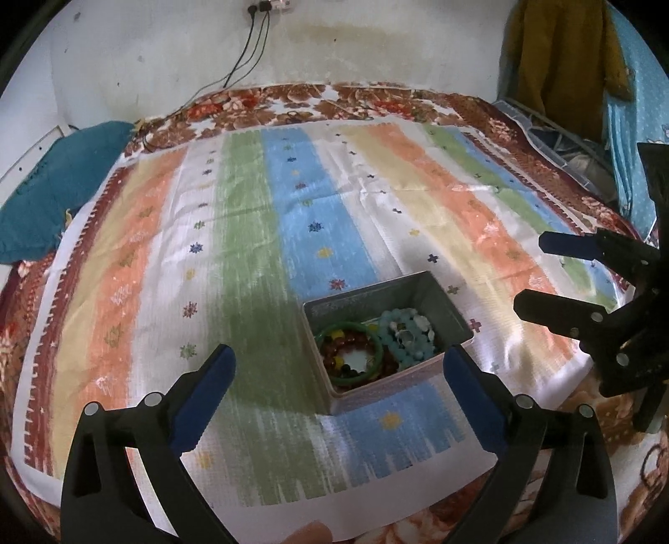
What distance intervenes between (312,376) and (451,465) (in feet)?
0.546

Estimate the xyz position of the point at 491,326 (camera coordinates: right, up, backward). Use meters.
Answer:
(0.194, -0.064, -0.281)

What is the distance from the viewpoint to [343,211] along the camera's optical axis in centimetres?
41.5

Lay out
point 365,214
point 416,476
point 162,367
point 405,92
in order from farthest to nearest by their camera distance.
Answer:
1. point 405,92
2. point 365,214
3. point 162,367
4. point 416,476

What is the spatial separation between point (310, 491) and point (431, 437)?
0.123 meters

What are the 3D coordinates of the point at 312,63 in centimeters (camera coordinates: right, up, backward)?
(-10.0, 81.9, -73.5)

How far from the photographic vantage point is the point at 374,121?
28.63 inches

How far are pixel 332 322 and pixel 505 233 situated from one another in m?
0.391

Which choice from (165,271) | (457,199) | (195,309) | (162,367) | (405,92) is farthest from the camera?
(405,92)

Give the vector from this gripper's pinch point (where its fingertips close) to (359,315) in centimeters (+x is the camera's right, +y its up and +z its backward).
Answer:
(2.3, -0.7, -14.4)

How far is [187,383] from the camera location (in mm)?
74

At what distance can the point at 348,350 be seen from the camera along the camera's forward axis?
10.42 inches

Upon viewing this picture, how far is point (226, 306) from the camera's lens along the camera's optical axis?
28.5 cm

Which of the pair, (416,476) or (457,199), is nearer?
(416,476)

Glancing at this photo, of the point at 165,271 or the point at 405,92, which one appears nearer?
the point at 165,271

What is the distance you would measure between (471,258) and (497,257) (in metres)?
0.060

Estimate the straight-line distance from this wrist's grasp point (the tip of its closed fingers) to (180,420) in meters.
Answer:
0.087

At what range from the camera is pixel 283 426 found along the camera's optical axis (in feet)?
0.671

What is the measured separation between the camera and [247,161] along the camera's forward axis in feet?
1.678

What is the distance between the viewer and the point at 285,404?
0.219 metres

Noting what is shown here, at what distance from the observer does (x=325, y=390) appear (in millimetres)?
195

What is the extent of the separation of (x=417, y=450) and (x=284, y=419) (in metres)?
0.128

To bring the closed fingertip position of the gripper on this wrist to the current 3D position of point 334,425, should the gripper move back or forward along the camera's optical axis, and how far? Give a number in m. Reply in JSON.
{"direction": "forward", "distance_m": 0.080}

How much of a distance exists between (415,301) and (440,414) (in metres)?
0.133

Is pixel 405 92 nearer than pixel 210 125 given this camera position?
No

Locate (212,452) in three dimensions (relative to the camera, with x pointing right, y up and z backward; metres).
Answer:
(-0.117, -0.163, -0.176)

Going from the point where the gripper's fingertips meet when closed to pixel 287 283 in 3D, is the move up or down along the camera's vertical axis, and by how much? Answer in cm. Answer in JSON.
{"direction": "up", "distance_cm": 2.6}
